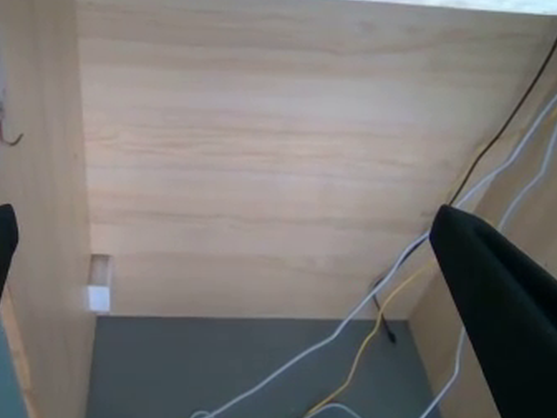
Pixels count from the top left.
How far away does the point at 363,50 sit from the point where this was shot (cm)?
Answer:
Around 85.5 cm.
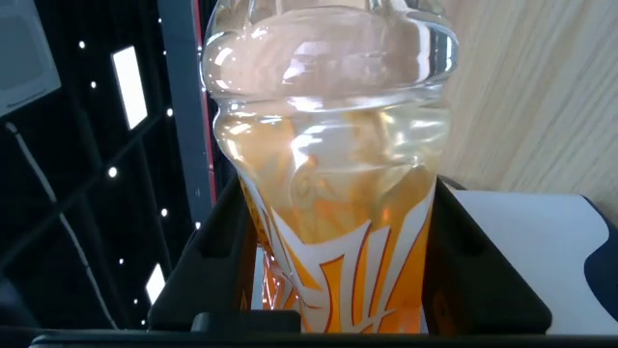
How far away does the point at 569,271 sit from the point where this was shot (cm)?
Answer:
Around 9.9 cm.
